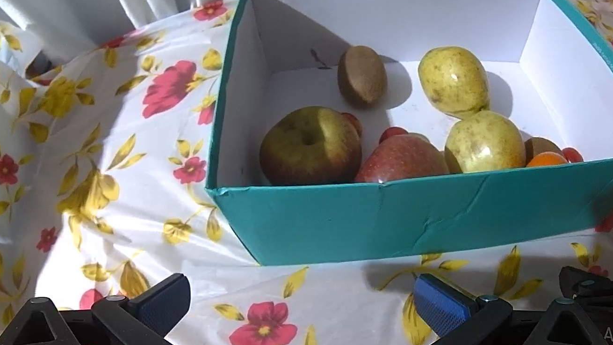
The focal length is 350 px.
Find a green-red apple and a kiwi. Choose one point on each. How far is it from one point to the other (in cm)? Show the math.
Green-red apple: pixel (310, 152), depth ≈ 21.7 cm
Kiwi: pixel (362, 76), depth ≈ 27.7 cm
Gap in the image plane ≈ 8.5 cm
Depth gap = 27.7 - 21.7 = 6.0 cm
Total distance = √(gap in the image plane² + depth gap²) = √(8.5² + 6.0²) = 10.4 cm
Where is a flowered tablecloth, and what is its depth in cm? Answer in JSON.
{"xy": [113, 145], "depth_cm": 33.0}
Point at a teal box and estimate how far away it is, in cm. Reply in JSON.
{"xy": [393, 225], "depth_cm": 17.9}
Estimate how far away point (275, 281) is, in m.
0.235
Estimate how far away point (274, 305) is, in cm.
22.9
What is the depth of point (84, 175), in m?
0.317
